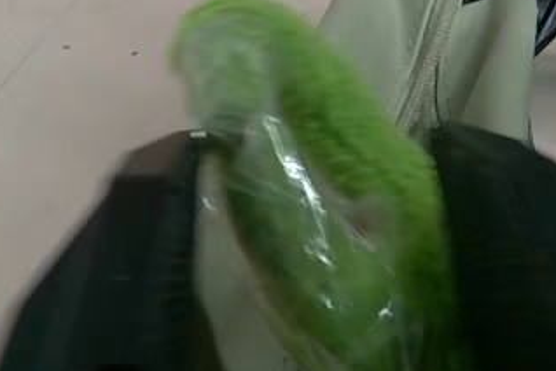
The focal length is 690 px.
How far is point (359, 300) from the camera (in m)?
0.091
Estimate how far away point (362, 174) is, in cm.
10.0
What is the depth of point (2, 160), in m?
0.351
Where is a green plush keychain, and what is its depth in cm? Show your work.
Location: (331, 191)
Opposite edges: (243, 249), (435, 178)
Size in the image = sqrt((435 - 243)^2 + (249 - 178)^2) = 205 px
Actual size ≈ 2.9 cm
Depth = focal length * actual size / size in the image = 690 * 2.9 / 205 = 9.8 cm
